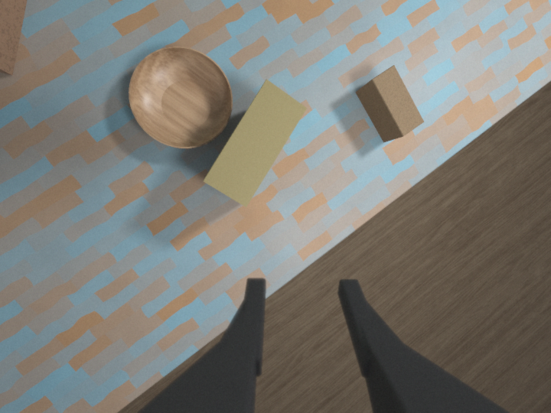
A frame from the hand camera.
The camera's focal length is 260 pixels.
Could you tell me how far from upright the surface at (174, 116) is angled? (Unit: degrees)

90 degrees

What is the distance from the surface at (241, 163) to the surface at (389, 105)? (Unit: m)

0.20 meters

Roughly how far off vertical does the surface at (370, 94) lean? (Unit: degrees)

0 degrees

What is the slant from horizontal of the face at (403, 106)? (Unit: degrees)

0 degrees

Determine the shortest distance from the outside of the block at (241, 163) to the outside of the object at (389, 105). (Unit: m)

0.10 meters

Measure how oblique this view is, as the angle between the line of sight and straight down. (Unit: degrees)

10 degrees

